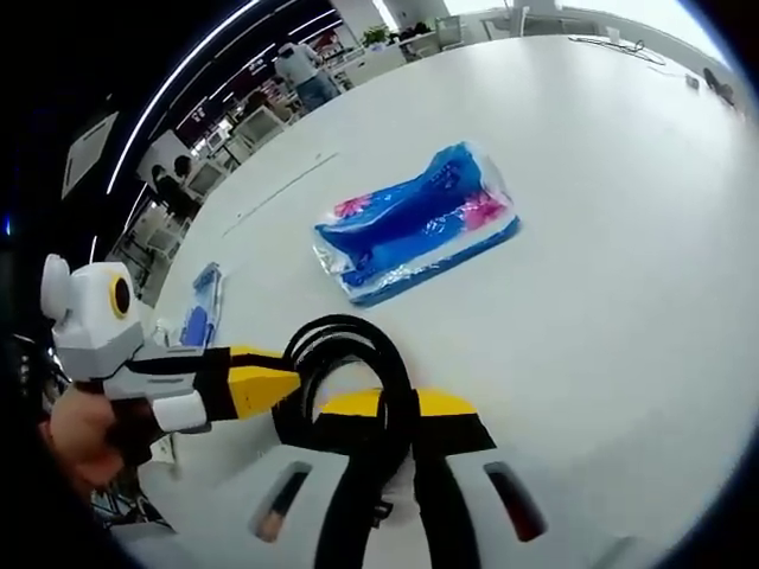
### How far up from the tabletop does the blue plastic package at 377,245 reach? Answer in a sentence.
As it sits, the blue plastic package at 377,245 is 38 mm tall.

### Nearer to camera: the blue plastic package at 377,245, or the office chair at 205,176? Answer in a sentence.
In the depth comparison of the blue plastic package at 377,245 and the office chair at 205,176, the closer one is the blue plastic package.

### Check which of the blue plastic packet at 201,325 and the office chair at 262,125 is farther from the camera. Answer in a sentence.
Comparing the office chair at 262,125 and the blue plastic packet at 201,325, the more distant object is the office chair.

